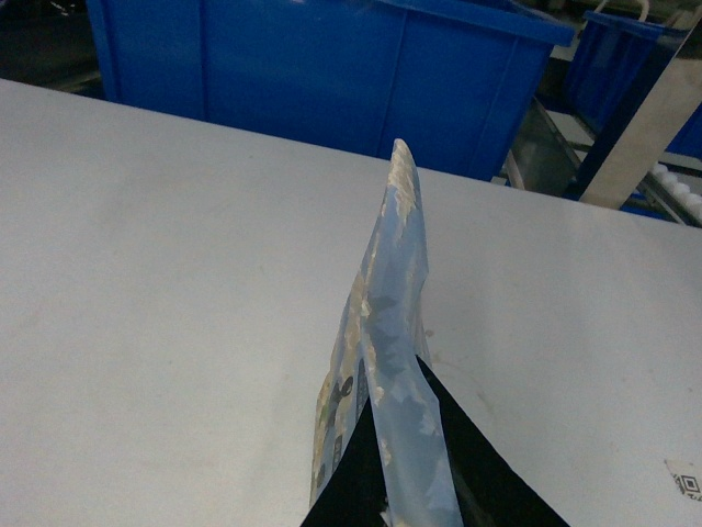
Could you work out the distance between the surface at (x=509, y=96) and the surface at (x=641, y=452)?

31.5 centimetres

Identify the one closer to the camera: the surface at (x=490, y=318) or the surface at (x=405, y=150).

the surface at (x=405, y=150)

What's the z-distance of the surface at (x=509, y=96) from the camera?

41.4 centimetres

The surface at (x=621, y=467) and the surface at (x=490, y=318): distance?

10.9 centimetres

Tell me how far it is between the surface at (x=656, y=464) and the surface at (x=452, y=384).

11.7 centimetres

What's the distance to the surface at (x=621, y=467) from the camera position?

23.8 centimetres

What distance is the surface at (x=656, y=464) from the camera at?

24.1 centimetres

What's the distance to the surface at (x=641, y=452) from the camera position?

24.5 centimetres

